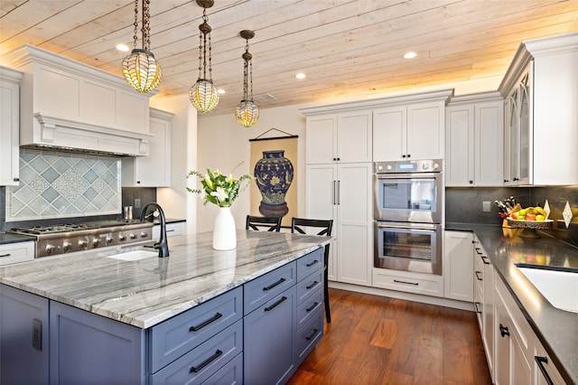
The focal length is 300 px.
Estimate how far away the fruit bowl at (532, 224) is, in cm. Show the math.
Edges: (507, 222), (553, 225)
Actual span: about 37.8 cm
Span in the image = sqrt((553 - 507)^2 + (225 - 222)^2) = 46 px
Depth = focal length * actual span / span in the image = 300 * 37.8 / 46 = 246.5 cm
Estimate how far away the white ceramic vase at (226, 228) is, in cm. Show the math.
Edges: (224, 207), (224, 250)
Actual span: about 30.2 cm
Span in the image = 250 - 207 = 43 px
Depth = focal length * actual span / span in the image = 300 * 30.2 / 43 = 210.7 cm
